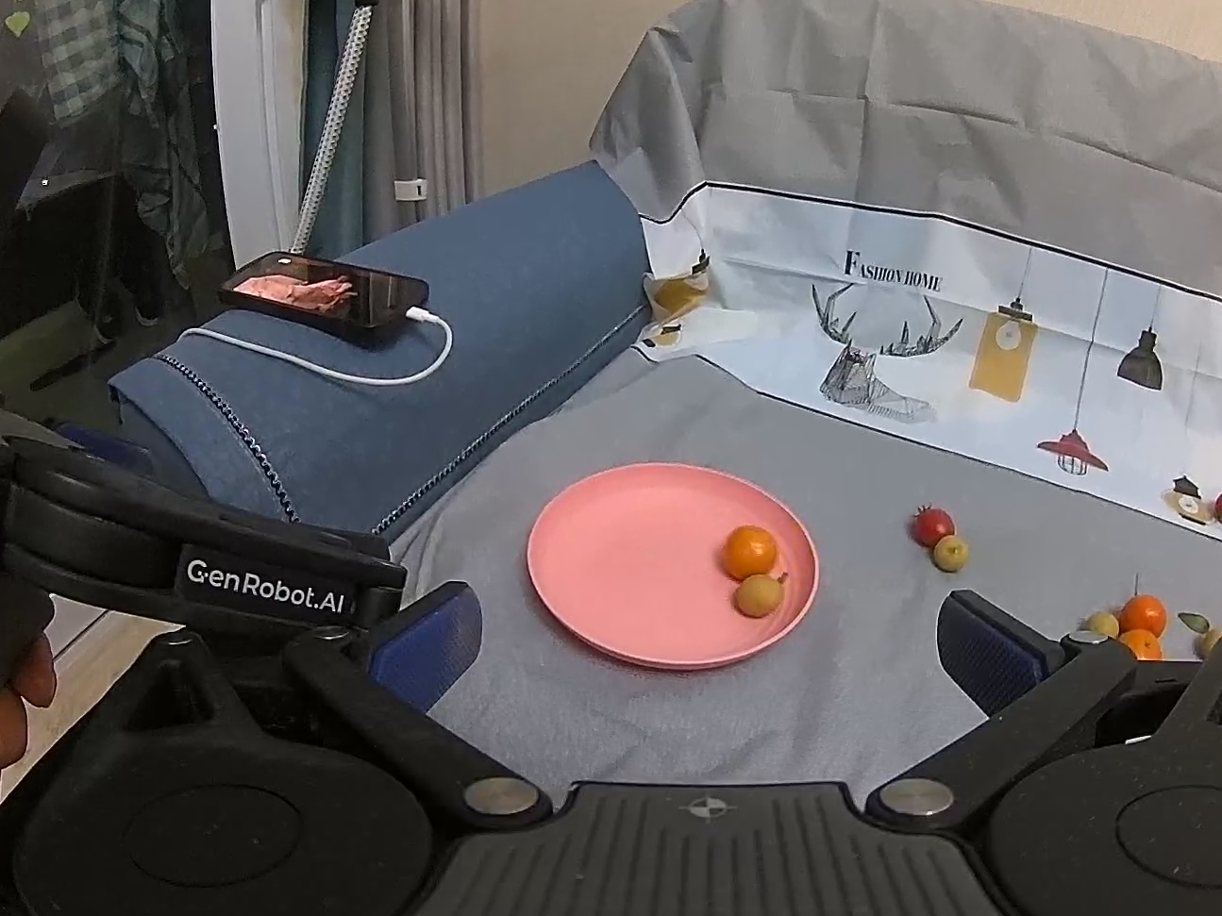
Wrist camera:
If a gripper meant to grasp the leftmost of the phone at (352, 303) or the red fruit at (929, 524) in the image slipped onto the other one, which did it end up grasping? the red fruit
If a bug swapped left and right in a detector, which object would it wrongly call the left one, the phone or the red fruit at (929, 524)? the red fruit
